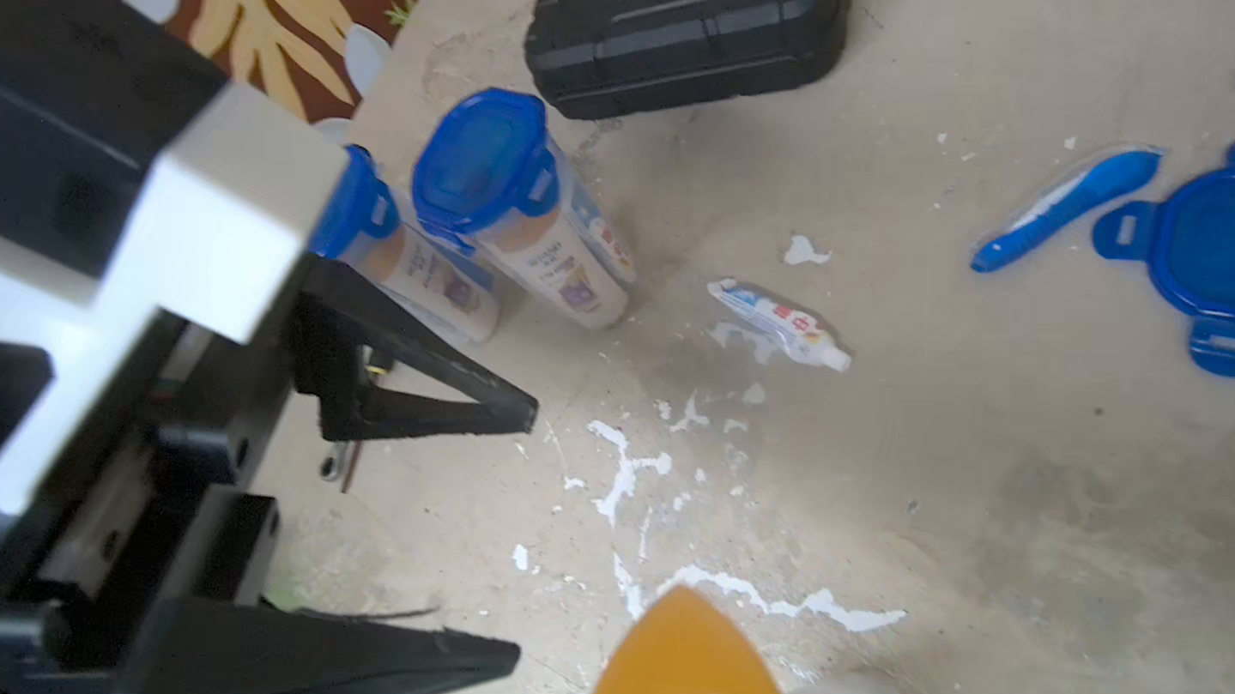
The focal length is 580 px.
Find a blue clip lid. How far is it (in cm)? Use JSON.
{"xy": [482, 164], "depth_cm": 31.3}
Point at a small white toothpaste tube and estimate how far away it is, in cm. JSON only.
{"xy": [785, 324], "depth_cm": 36.4}
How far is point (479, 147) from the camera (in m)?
0.318
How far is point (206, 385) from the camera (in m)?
0.143
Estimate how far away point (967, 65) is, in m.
0.386
